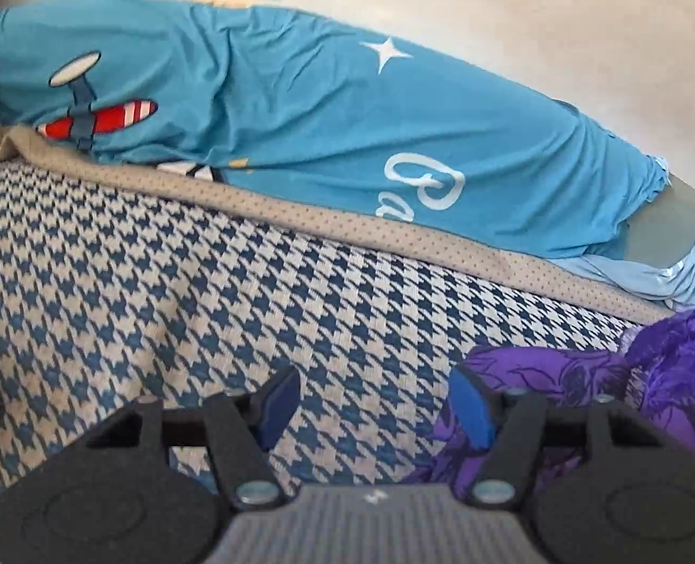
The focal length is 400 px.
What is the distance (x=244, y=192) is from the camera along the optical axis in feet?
1.12

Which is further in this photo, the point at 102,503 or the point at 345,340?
the point at 345,340

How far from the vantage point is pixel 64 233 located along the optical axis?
0.882 ft

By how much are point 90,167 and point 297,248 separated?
22.7 cm

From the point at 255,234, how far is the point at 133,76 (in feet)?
0.69

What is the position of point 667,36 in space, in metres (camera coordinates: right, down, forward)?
(0.383, -0.303, 0.295)

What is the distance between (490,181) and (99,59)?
418 millimetres

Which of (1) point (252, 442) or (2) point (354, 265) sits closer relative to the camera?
(1) point (252, 442)

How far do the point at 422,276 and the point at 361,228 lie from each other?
0.07m

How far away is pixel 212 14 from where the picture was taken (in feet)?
0.98

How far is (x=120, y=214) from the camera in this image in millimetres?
304

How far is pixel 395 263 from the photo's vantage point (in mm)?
353

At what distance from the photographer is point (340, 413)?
23.7 cm

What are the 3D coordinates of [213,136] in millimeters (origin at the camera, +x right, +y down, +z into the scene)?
(-126, -135, 342)

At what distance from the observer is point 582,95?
1.218 feet

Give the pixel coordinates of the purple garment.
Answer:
(688, 383)

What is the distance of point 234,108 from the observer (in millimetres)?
330

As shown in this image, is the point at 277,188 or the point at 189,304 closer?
the point at 189,304
